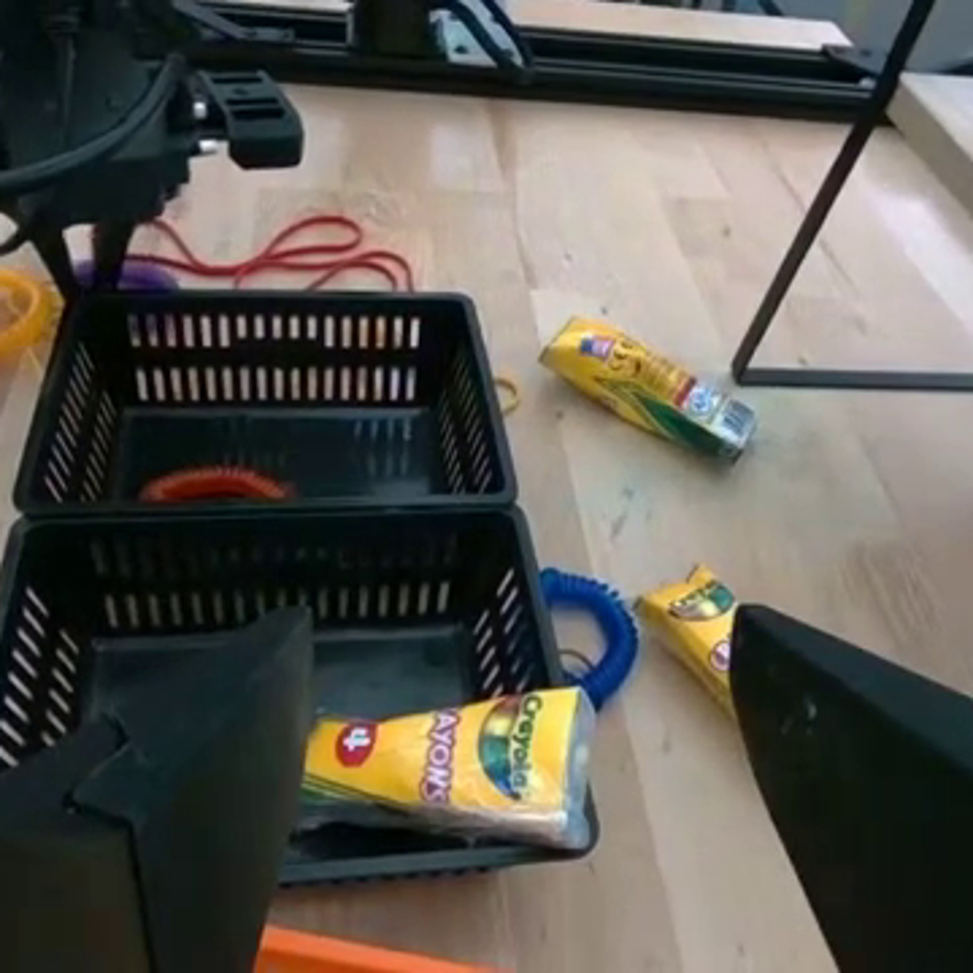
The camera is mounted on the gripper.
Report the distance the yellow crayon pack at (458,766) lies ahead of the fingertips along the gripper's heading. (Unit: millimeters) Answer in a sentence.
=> The forward distance from the fingertips along the tool axis to the yellow crayon pack at (458,766) is 84 millimeters.
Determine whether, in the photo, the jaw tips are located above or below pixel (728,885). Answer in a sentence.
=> The jaw tips appear above pixel (728,885) in the photo.
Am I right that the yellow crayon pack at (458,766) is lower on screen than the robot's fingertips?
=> Yes.
